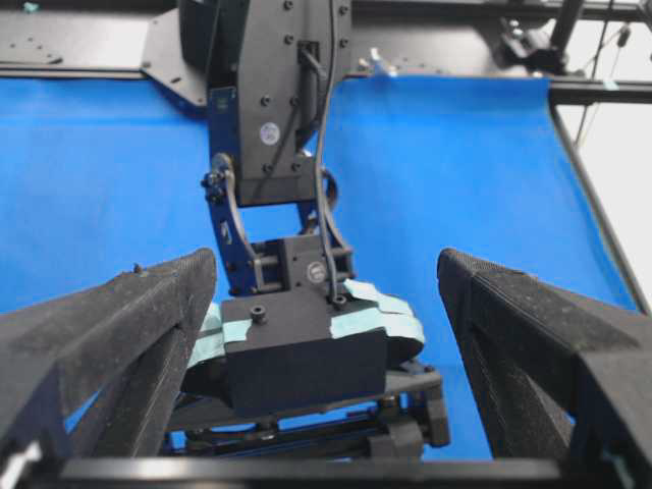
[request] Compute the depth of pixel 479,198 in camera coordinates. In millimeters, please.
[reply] 560 mm.
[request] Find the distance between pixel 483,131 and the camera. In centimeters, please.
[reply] 61.9 cm.
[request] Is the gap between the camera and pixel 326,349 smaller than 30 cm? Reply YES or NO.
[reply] YES.
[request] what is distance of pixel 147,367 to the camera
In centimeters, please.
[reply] 13.7 cm.
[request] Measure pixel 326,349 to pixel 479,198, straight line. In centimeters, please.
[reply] 36.5 cm.
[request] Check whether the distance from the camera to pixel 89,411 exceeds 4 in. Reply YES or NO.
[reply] YES.
